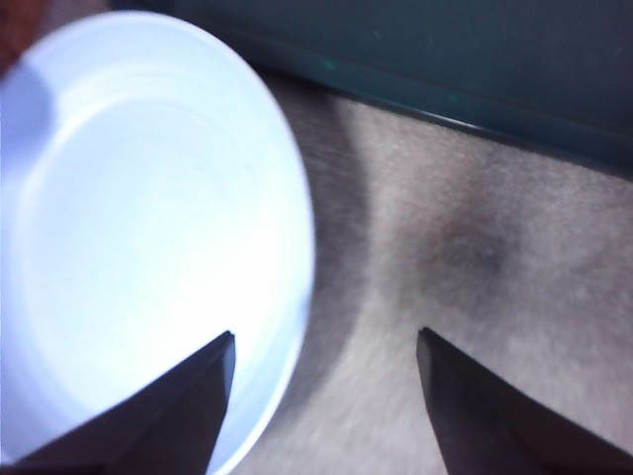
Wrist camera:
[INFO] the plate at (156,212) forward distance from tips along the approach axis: 0.082m.
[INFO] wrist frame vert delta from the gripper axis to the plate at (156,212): 0.011m up.
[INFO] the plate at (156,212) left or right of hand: Left.
